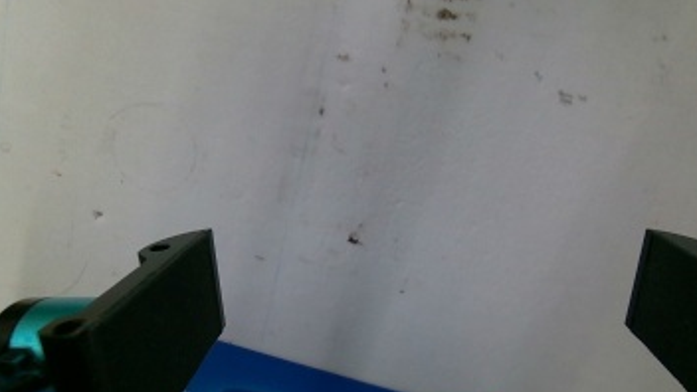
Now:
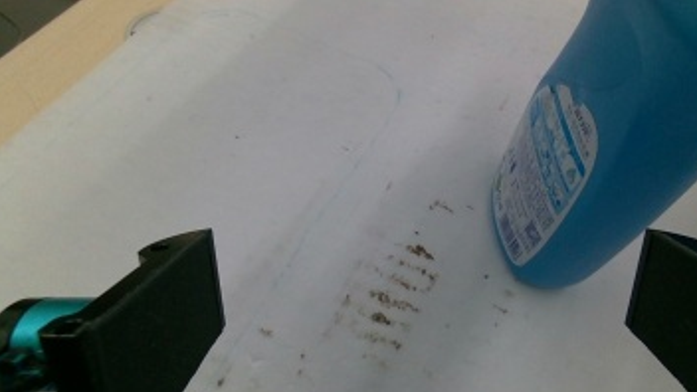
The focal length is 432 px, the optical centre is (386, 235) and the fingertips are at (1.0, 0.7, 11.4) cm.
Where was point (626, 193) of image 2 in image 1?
out of view
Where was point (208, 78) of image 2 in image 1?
out of view
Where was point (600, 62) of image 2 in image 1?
out of view
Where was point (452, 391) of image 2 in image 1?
[524, 66]
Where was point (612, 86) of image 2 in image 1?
out of view
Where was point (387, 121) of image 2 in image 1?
out of view
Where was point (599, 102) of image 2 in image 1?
out of view
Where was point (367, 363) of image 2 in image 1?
[443, 61]
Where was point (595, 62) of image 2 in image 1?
out of view
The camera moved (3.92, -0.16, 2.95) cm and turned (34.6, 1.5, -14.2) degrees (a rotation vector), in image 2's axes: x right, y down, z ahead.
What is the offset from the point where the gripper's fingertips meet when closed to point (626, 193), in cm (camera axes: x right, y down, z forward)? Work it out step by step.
In image 1: out of view, so can't triangulate
Depth: about 15.4 cm
Right of the camera = (x - centre x) * depth / focal length = (626 - 386) * 15.4 / 432 = 8.6 cm
Down from the camera = (y - centre y) * depth / focal length = (193 - 235) * 15.4 / 432 = -1.5 cm
Offset = (right, down, depth) - fingertips = (8.6, -1.5, 15.4) - (1.0, 0.7, 11.4) = (7.6, -2.2, 4.0) cm
Between the fingers? no
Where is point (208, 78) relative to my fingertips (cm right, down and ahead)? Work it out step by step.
In image 1: out of view, so can't triangulate
Depth: about 30.1 cm
Right of the camera: about -12.5 cm
Down from the camera: about -11.1 cm
Offset = (right, down, depth) - fingertips = (-12.5, -11.1, 30.1) - (1.0, 0.7, 11.4) = (-13.5, -11.8, 18.7) cm
Between the fingers? no
